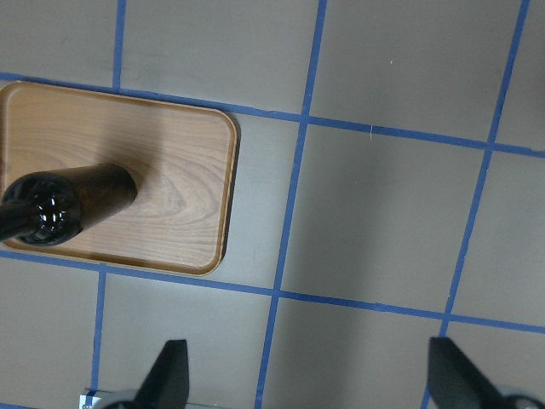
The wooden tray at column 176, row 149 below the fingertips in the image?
No.
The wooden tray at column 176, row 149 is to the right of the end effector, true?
No
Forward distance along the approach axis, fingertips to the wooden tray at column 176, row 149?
Around 14.3 in to go.
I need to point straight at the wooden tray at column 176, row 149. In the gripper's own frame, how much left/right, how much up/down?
Move the gripper 5.5 in left and 3.7 in up.
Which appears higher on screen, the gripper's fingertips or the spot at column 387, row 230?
The spot at column 387, row 230 is higher in the image.
